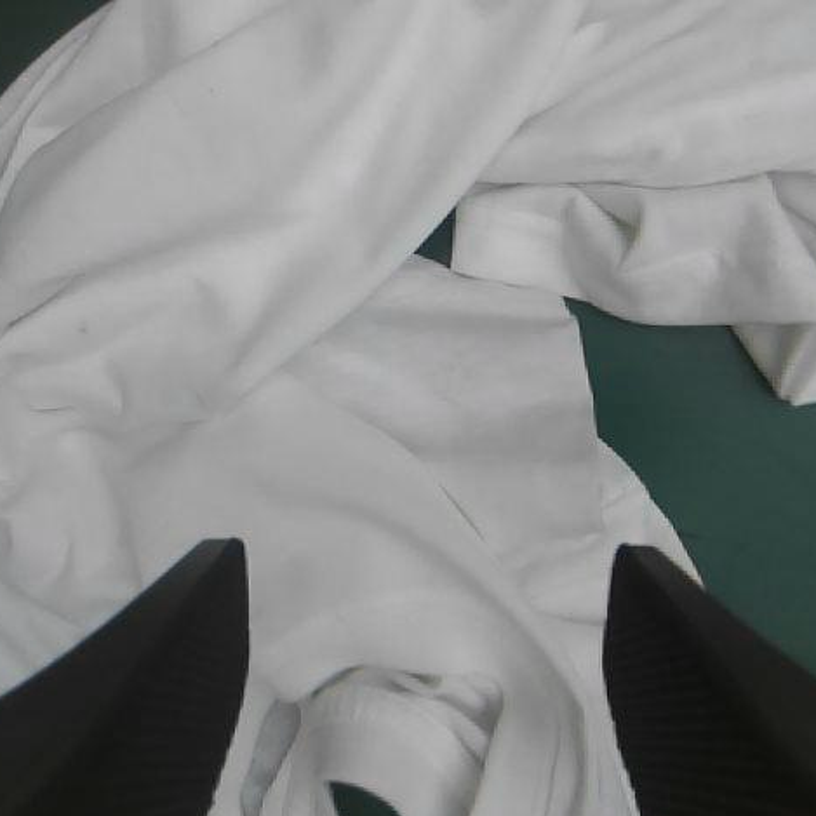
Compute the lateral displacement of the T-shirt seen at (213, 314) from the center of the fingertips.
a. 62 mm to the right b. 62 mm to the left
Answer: b.
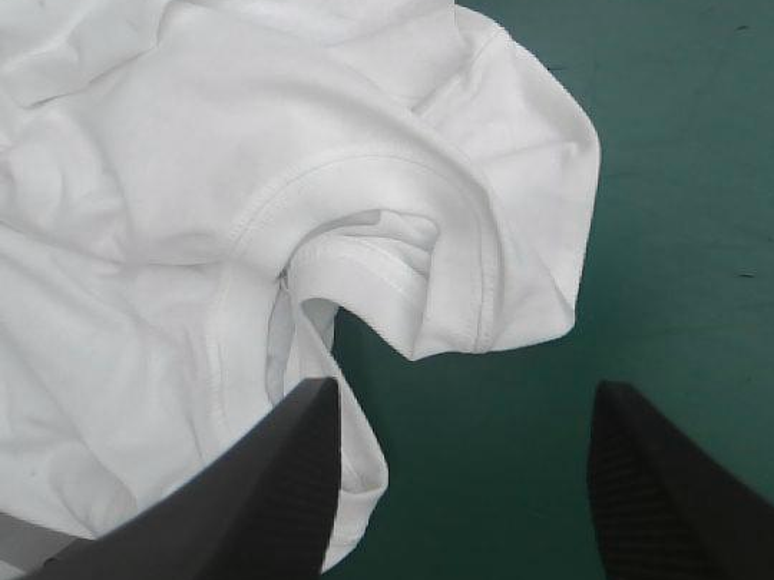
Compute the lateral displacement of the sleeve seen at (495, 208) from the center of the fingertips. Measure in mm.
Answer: 11 mm to the right
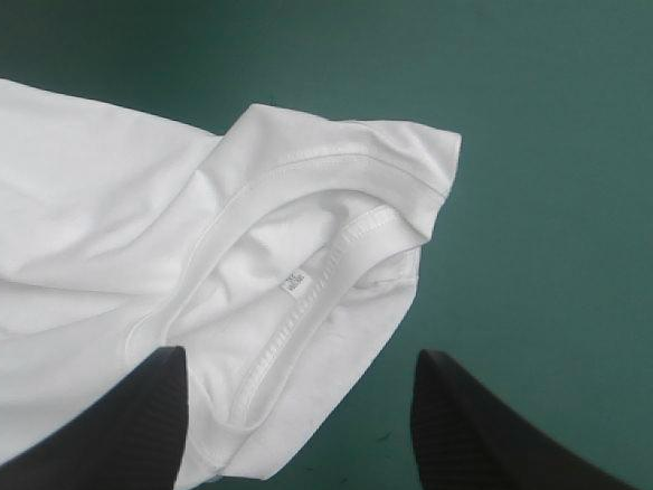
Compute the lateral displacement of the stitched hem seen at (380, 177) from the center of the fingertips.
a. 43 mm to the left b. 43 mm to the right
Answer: b.
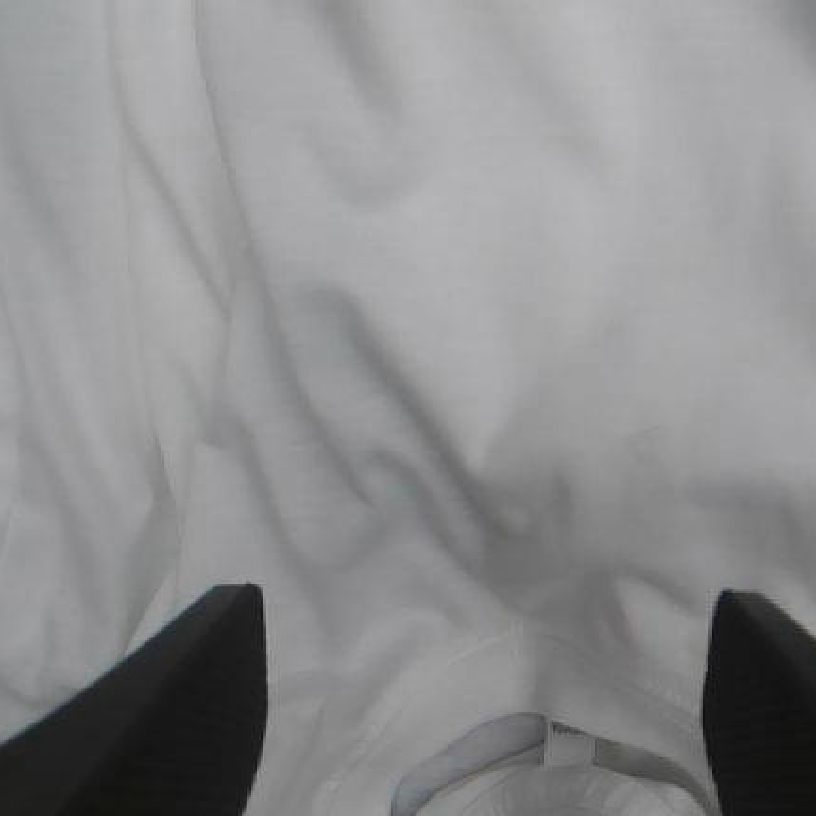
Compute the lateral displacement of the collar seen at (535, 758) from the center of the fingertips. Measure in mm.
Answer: 13 mm to the right
